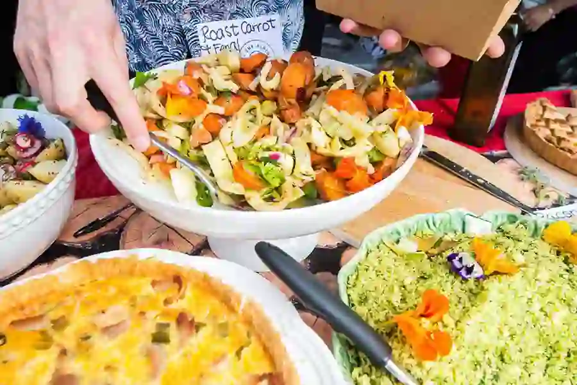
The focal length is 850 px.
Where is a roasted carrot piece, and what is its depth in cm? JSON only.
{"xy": [347, 101], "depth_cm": 82.8}
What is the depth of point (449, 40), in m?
0.79
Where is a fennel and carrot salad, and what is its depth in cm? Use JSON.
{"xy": [272, 128], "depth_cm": 82.9}
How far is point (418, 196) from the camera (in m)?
0.94
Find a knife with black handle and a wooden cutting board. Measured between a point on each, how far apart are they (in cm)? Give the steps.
Knife with black handle: pixel (472, 179), depth ≈ 96.0 cm
Wooden cutting board: pixel (435, 191), depth ≈ 94.7 cm
Difference across the image ≈ 4.6 cm
Depth difference = 96.0 - 94.7 = 1.3 cm
Straight-line distance = √(difference across the image² + depth difference²) = √(4.6² + 1.3²) = 4.8 cm
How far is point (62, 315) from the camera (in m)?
0.72
